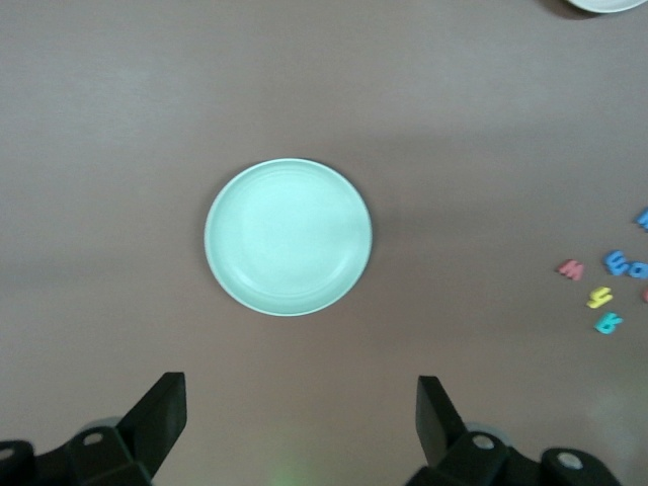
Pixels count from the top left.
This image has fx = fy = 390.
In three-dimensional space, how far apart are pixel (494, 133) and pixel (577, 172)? 5.5 inches
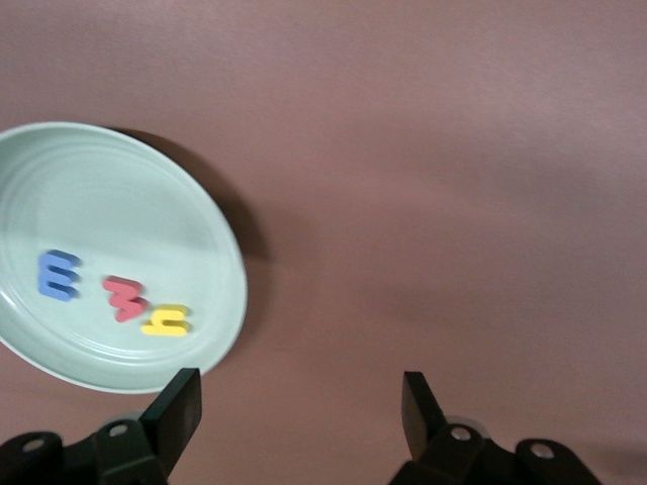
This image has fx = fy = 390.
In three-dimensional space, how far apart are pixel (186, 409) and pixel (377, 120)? 7.4 inches
